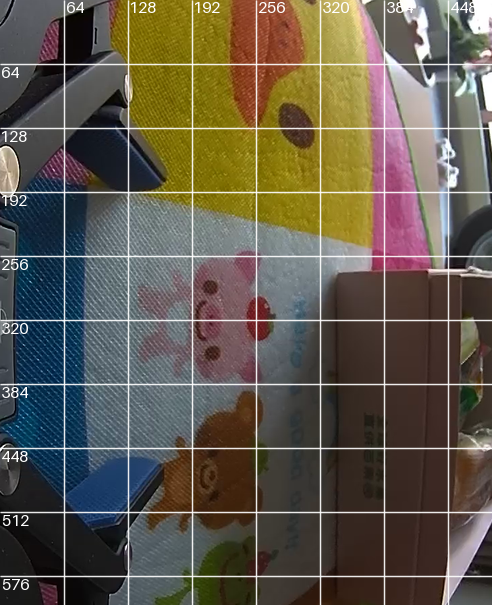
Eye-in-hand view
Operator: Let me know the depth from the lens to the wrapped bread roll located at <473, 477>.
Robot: 0.317 m
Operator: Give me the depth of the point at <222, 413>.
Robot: 0.196 m
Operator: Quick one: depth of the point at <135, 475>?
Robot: 0.123 m
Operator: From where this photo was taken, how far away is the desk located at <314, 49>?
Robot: 0.247 m
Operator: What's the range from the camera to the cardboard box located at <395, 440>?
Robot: 0.246 m
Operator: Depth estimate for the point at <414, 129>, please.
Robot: 0.404 m
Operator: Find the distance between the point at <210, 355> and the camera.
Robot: 0.191 m
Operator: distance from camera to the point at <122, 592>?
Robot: 0.152 m
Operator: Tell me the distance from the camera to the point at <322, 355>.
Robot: 0.255 m
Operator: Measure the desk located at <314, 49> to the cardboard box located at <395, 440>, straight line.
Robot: 0.213 m
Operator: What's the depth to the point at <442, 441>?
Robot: 0.231 m
